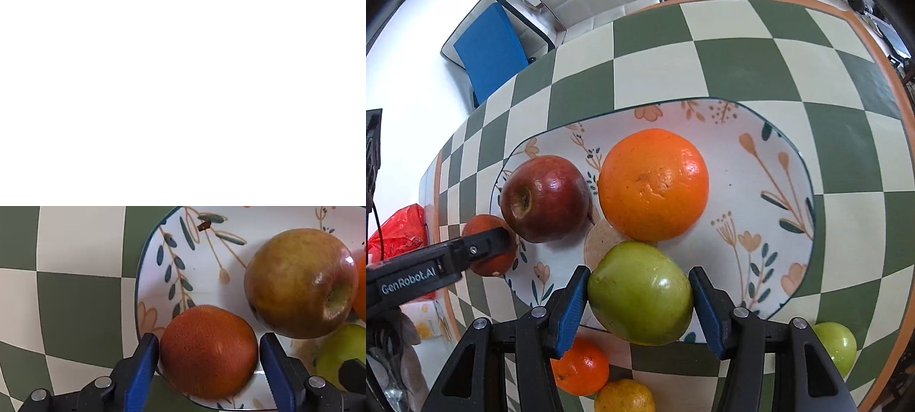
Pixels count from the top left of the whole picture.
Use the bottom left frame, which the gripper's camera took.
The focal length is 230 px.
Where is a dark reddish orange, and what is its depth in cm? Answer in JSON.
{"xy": [210, 352], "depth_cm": 10.4}
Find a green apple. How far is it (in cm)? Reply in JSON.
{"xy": [352, 352], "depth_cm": 13.3}
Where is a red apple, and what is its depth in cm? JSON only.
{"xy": [299, 281], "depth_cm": 10.0}
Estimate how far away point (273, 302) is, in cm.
10.9
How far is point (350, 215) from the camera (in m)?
0.139
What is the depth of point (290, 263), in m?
0.103
